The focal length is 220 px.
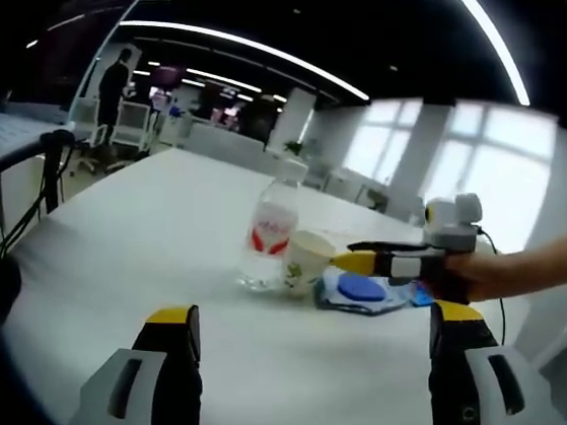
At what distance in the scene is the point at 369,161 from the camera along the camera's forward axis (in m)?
3.786

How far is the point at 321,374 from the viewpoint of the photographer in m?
0.177

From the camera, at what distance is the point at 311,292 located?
0.320 meters

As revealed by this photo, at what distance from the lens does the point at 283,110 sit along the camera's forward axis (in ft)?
17.602

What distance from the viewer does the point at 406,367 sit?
0.649ft

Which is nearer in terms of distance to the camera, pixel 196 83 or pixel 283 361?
pixel 283 361

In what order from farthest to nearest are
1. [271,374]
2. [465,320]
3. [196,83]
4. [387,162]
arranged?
[196,83] > [387,162] > [271,374] > [465,320]

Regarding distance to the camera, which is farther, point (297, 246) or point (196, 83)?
point (196, 83)

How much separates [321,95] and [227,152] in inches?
217.69

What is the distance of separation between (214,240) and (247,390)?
262 mm

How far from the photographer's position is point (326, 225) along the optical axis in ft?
2.218

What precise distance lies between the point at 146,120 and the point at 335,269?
283.0 cm

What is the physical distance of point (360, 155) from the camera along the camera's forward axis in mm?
4070

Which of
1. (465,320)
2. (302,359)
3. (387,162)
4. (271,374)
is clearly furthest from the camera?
(387,162)

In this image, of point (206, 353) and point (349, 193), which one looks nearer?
point (206, 353)

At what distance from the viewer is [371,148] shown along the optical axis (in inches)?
149.63

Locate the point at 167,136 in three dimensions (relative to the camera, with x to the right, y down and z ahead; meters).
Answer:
(-2.783, -1.776, 4.352)

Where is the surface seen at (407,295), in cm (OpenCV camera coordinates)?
(24.5, 16.9, 35.9)

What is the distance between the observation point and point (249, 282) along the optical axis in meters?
0.282

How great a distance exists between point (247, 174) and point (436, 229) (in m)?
0.863

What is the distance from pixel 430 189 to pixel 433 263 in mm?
2882

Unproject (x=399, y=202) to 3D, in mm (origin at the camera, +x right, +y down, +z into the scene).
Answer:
(905, -83, 1521)

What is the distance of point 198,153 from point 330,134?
5.034 metres
